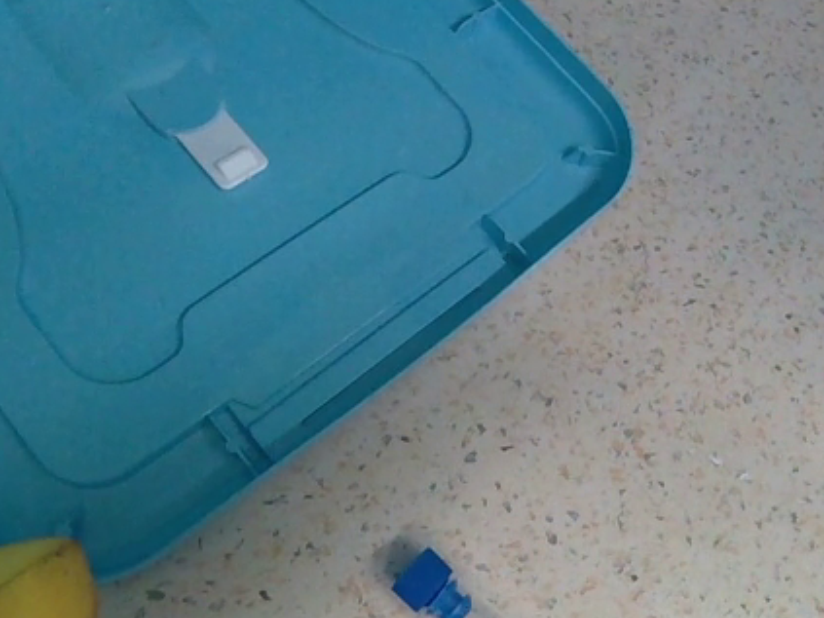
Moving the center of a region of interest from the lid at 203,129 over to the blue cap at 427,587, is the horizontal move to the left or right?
right
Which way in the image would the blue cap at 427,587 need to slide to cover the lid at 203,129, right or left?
left
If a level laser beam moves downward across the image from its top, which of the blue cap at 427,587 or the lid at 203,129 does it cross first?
the lid
